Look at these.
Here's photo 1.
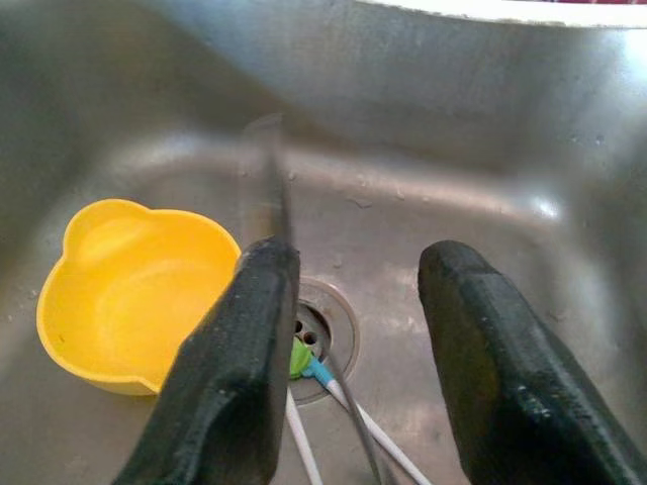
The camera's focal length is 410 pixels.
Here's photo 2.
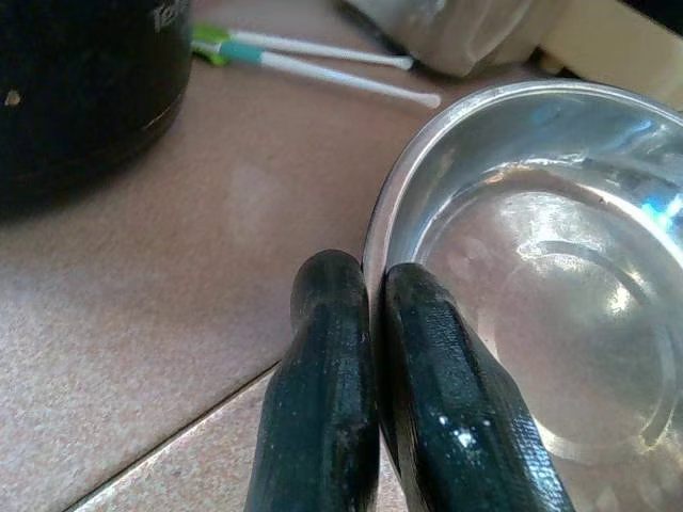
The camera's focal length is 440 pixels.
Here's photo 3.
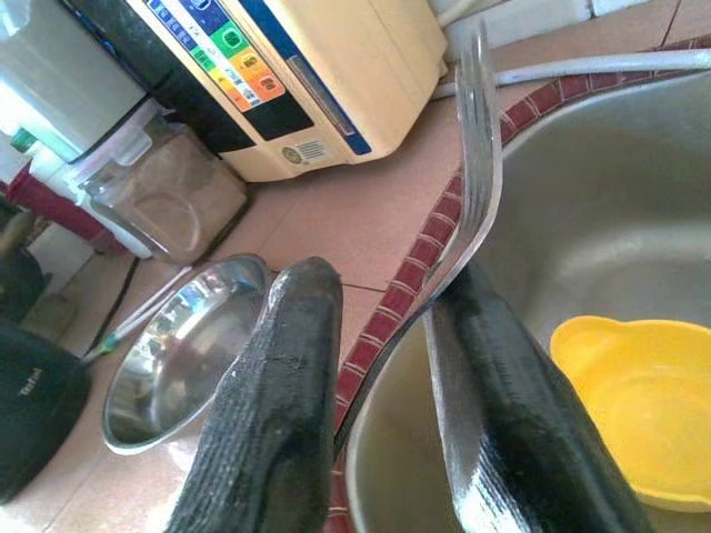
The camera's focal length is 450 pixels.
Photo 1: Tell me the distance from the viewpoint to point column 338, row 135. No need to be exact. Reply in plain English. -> Maybe 299 millimeters.
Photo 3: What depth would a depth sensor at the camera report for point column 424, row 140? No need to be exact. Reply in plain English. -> Point column 424, row 140 sits about 365 millimeters away.
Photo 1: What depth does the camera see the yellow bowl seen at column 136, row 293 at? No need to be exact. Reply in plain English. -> It's roughly 253 millimeters from the lens.
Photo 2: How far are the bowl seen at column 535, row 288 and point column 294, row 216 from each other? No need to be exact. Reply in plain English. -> About 91 millimeters apart.
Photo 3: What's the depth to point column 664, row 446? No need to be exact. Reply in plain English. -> It's 224 millimeters away.
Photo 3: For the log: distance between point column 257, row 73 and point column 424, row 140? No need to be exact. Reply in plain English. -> My estimate is 140 millimeters.
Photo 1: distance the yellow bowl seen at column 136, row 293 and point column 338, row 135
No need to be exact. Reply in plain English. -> The distance is about 174 millimeters.
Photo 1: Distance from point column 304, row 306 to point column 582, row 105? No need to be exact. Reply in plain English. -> I get 204 millimeters.
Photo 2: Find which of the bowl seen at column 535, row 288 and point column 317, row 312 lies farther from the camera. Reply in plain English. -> I'd go with the bowl seen at column 535, row 288.
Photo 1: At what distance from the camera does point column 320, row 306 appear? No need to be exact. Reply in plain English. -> Somewhere near 269 millimeters.
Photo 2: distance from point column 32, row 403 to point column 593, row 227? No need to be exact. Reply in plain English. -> 187 millimeters or so.
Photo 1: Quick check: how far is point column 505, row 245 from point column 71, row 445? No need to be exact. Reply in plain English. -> I get 301 millimeters.
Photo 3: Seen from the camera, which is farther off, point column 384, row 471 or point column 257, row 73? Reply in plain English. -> Point column 257, row 73 is the farther one.
